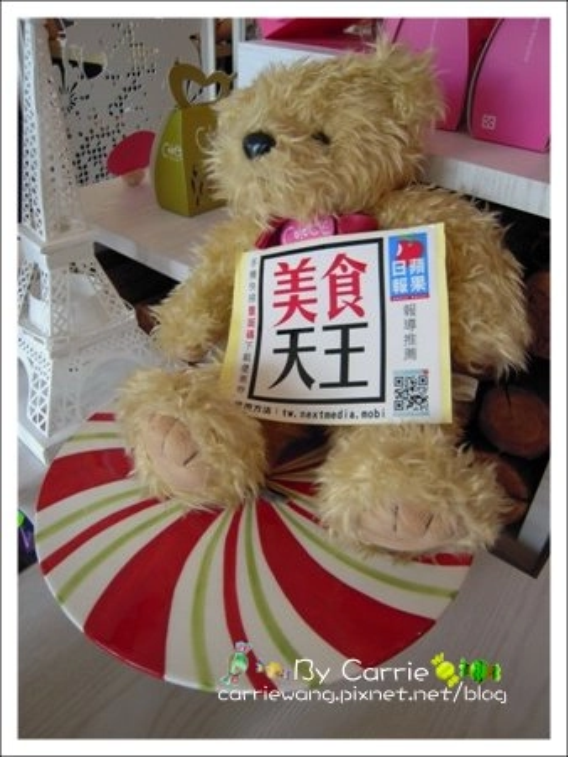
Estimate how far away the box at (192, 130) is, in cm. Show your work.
Edges: (196, 66), (179, 215)
Real size ≈ 19.2 cm
Size in pixels = √((196 - 179)² + (215 - 66)²) = 150 px
Focal length ≈ 610 px
Distance = focal length × real size / size in pixels = 610 × 19.2 / 150 = 78.1 cm
